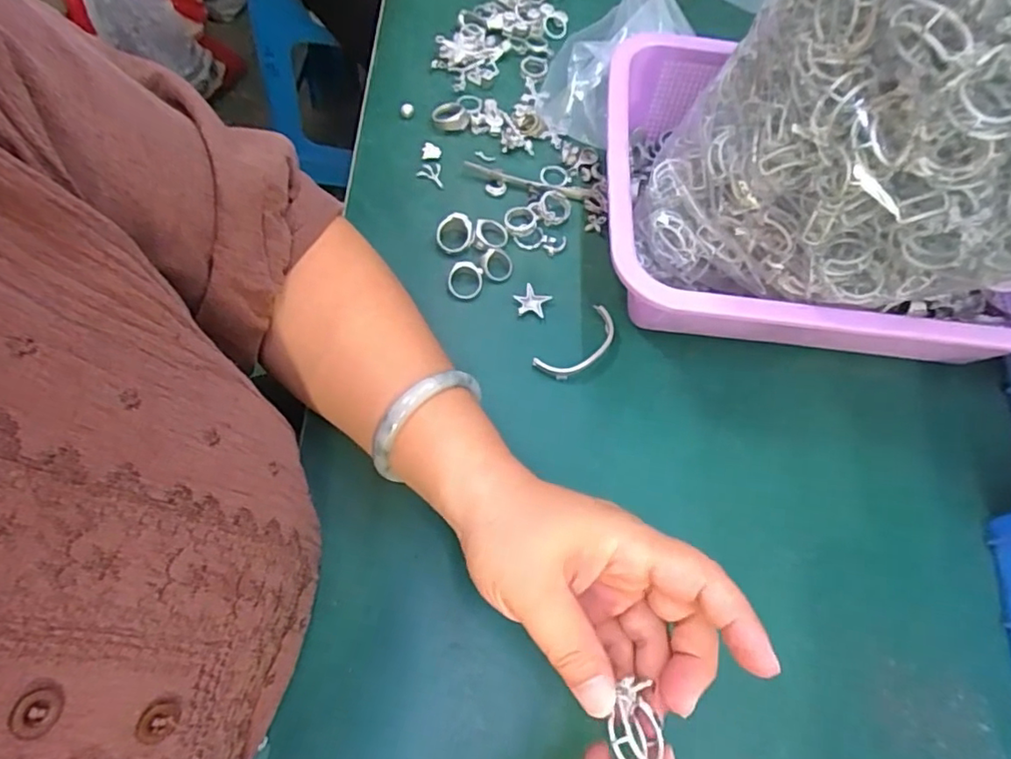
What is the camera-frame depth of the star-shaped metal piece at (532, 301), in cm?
39.4
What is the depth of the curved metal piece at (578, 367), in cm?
38.2
